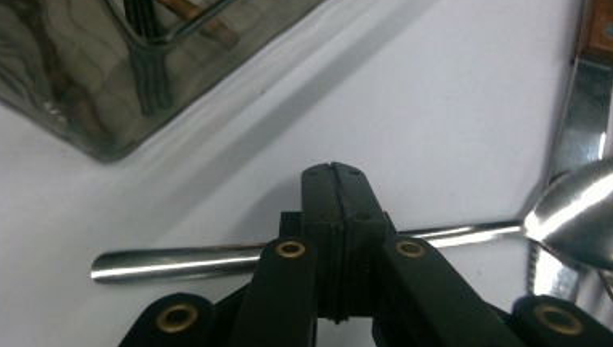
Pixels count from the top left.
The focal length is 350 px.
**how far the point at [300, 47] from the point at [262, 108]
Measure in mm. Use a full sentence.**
A string stretched from the point at [300, 47] to the point at [262, 108] would measure 30 millimetres.

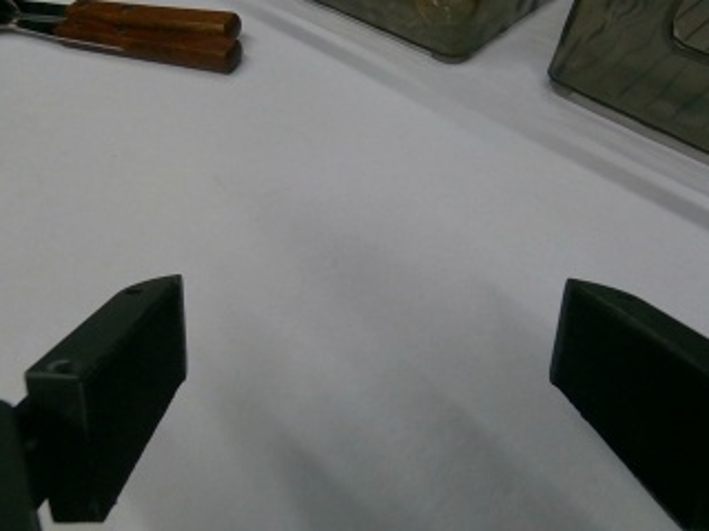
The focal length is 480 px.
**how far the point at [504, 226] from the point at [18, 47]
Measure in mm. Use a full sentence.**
A string stretched from the point at [504, 226] to the point at [18, 47] would measure 254 millimetres.

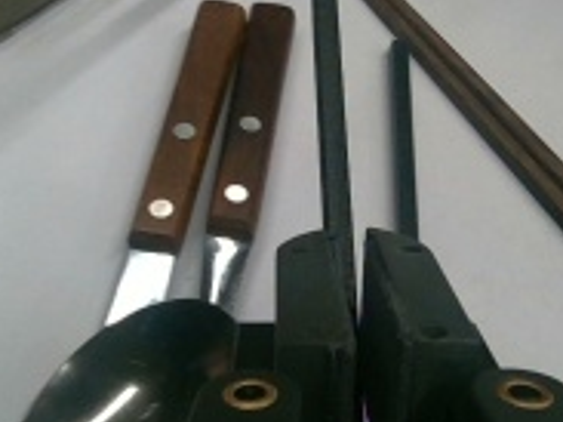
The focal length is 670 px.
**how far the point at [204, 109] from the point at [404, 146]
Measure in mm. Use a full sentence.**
A string stretched from the point at [204, 109] to the point at [404, 146] would measure 62 millimetres.

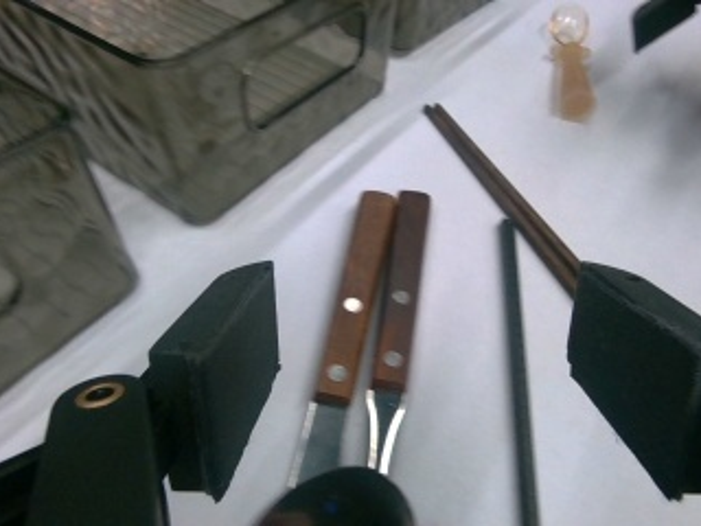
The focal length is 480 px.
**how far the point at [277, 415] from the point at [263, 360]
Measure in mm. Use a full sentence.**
A string stretched from the point at [277, 415] to the point at [263, 360] would measure 79 millimetres.

